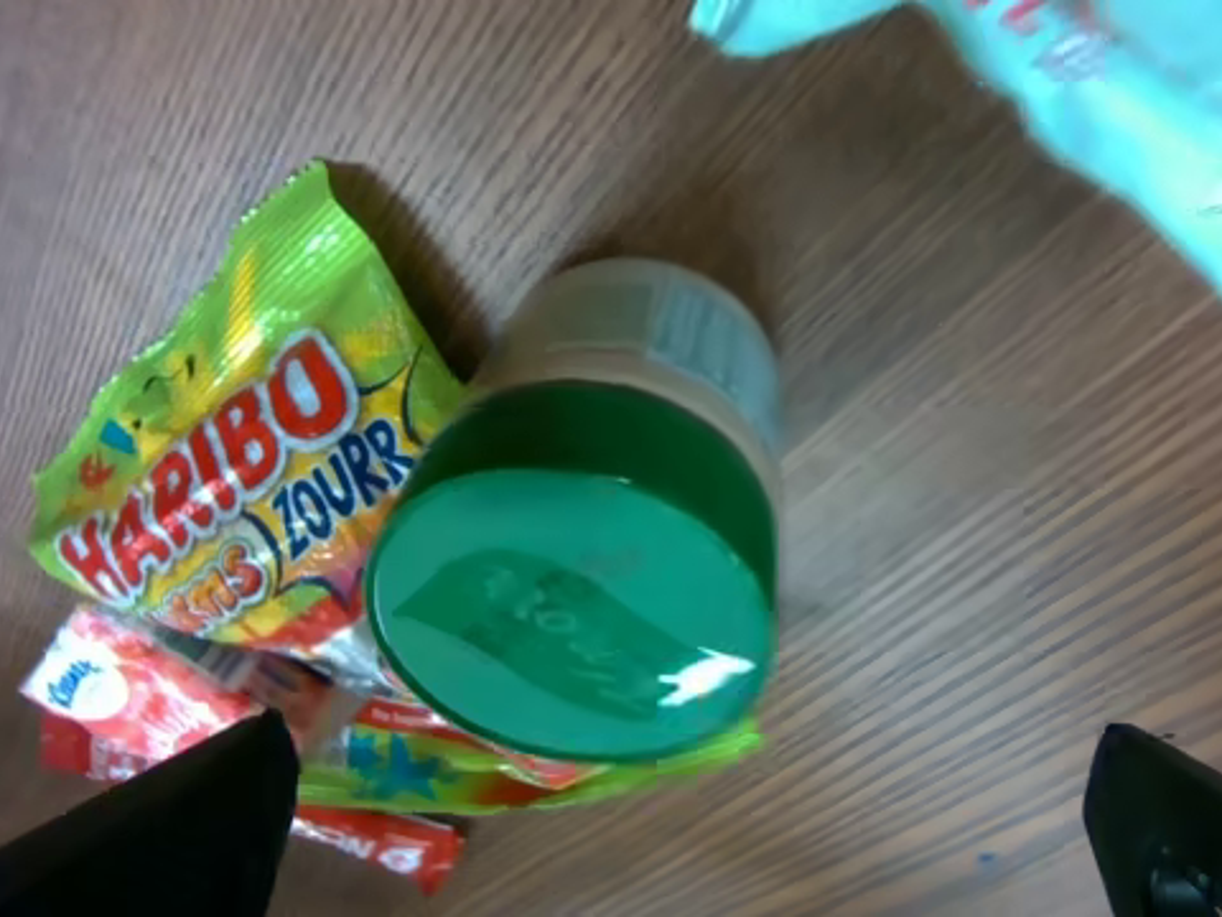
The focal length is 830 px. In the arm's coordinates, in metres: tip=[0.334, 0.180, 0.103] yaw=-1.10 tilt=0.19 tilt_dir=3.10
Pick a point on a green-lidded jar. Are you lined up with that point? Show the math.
Green-lidded jar: at (576, 612)
Going straight down, the gripper lands at: (710, 574)
Error right in the picture ≈ -0.020 m
Error up in the picture ≈ -0.009 m
Picture right, in the arm's axes = (cos(yaw), sin(yaw)) = (cos(-1.10), sin(-1.10)) = (0.454, -0.891)
Picture up, in the arm's axes = (-sin(yaw), cos(yaw)) = (0.891, 0.454)
Move = error right × picture right + error up × picture up = -0.020 × (0.454, -0.891) + (-0.009) × (0.891, 0.454) = (-0.017, 0.014) m
Goal = tip + move = (0.334, 0.180) + (-0.017, 0.014) = (0.317, 0.194) m
Distance to move = √((-0.017)² + 0.014²) = 0.022 m
Lined up (within 0.02 m)? 0.022 ≥ 0.02, so no
